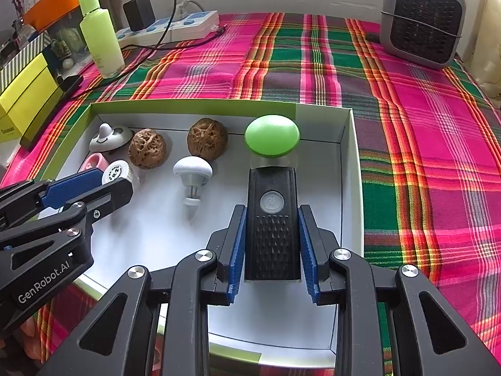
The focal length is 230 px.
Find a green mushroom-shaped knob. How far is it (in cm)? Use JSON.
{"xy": [271, 137], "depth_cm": 13.2}
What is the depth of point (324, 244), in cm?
8.6
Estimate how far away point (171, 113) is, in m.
0.17
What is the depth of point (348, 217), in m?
0.12
